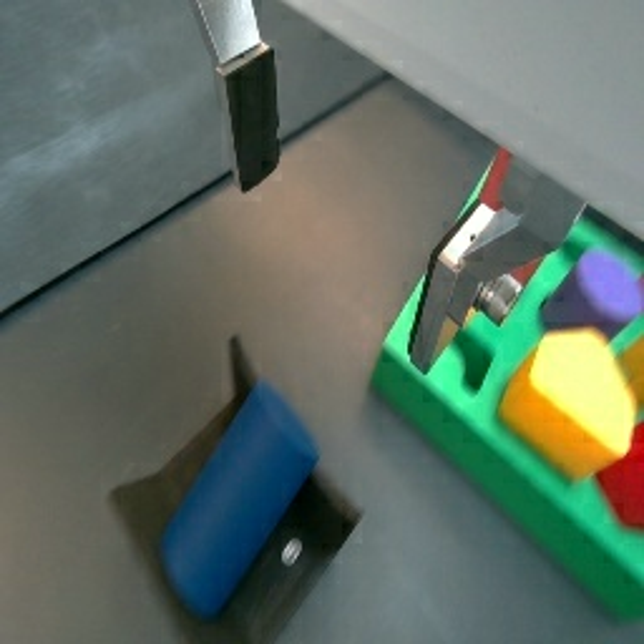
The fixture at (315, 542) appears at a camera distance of 28.0 cm.
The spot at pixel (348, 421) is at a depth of 33.0 cm.
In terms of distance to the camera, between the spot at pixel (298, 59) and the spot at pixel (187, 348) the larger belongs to the spot at pixel (298, 59).
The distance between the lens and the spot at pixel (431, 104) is 53.8 cm.
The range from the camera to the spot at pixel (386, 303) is 38.7 cm.
